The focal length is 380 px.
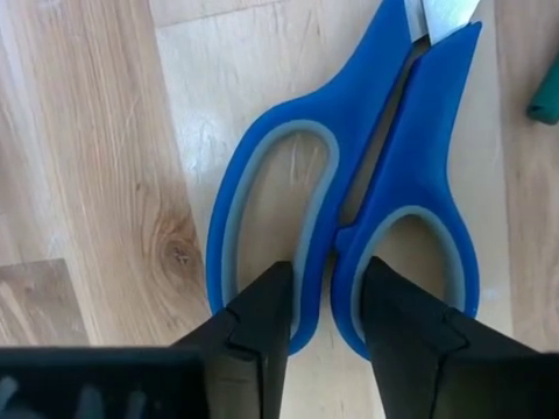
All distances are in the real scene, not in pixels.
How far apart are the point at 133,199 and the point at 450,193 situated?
81 mm

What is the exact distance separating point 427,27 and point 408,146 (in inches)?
1.04

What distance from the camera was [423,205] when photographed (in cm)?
9.0

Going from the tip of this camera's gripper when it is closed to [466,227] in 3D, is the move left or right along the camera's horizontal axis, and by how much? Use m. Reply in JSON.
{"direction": "right", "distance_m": 0.032}

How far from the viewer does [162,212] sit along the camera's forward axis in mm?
101

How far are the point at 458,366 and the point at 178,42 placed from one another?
87 mm

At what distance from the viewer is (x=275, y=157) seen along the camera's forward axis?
0.094 m

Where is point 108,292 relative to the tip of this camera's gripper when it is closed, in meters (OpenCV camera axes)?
(-0.063, 0.004, 0.000)

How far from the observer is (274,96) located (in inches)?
3.53

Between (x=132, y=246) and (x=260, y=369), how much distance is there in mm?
62

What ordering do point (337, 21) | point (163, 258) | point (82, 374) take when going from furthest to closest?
point (163, 258)
point (337, 21)
point (82, 374)

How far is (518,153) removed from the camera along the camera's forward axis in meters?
0.086

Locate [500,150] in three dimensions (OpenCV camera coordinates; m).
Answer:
(0.052, -0.014, 0.086)

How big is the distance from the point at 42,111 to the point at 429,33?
0.316 feet

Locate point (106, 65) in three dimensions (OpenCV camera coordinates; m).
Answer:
(-0.042, -0.035, 0.093)

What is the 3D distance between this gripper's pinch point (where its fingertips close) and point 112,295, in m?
0.062

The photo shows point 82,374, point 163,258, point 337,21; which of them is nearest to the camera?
point 82,374

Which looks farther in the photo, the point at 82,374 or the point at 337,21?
the point at 337,21

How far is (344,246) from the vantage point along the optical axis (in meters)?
0.093

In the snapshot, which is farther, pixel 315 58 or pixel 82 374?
pixel 315 58

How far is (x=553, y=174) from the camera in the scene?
8.6cm

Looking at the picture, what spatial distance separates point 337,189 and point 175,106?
4.4 cm

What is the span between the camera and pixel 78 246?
0.107 m

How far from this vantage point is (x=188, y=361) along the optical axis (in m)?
0.035

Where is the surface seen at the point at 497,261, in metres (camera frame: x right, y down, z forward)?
(0.055, 0.013, 0.093)

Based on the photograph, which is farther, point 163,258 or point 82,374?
point 163,258
